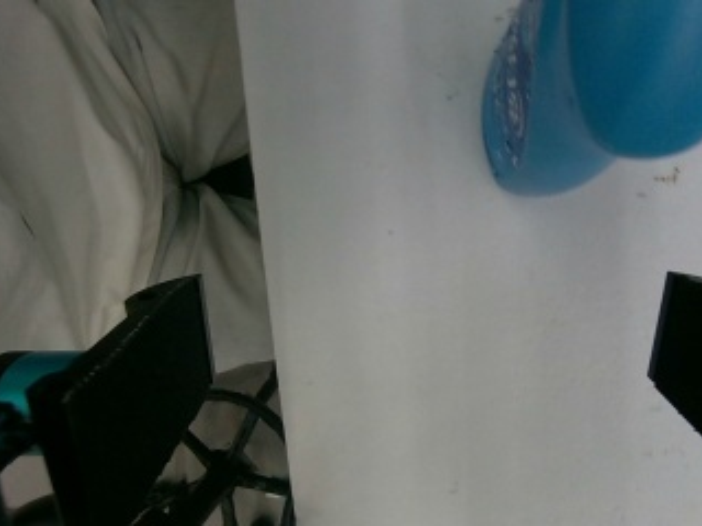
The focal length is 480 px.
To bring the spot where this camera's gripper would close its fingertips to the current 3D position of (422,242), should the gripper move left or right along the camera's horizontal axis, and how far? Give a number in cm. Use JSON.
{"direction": "right", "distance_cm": 2.8}

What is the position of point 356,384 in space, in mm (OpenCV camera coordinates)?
(4, 75, 294)

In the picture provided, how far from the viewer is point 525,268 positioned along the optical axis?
278 mm

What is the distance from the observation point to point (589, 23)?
11.8cm

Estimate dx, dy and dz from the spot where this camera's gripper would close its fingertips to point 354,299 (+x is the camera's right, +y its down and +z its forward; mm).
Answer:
(-13, 16, 180)

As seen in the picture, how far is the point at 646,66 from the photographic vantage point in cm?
11.4

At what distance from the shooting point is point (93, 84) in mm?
392

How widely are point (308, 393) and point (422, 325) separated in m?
0.083

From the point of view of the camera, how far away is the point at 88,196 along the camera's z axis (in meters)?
0.390

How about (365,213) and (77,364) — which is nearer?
(77,364)

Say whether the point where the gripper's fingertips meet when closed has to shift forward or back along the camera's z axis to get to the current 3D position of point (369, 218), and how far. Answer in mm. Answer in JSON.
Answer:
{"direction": "forward", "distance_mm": 177}

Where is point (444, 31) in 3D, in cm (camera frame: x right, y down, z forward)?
(5.5, -13.7, 27.7)

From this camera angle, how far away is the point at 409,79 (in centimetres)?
28.2

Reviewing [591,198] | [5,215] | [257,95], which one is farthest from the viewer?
[5,215]

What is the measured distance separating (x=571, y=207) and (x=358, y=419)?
0.181 m

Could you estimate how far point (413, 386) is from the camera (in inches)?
11.40

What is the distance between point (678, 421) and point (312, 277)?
0.770 feet

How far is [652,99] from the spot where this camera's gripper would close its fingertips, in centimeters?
7.9

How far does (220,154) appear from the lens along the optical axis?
0.471 meters

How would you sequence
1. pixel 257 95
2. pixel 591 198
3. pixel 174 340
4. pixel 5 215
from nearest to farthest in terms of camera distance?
pixel 174 340 < pixel 591 198 < pixel 257 95 < pixel 5 215

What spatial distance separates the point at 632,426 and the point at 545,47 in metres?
0.236

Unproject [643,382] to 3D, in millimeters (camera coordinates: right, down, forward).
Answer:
(174, 71, 271)

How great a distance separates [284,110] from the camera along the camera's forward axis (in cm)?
29.2

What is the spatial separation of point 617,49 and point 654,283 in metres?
0.201

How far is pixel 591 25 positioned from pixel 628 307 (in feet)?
0.670

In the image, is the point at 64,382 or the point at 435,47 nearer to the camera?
the point at 64,382

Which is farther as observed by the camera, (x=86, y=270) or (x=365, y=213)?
(x=86, y=270)
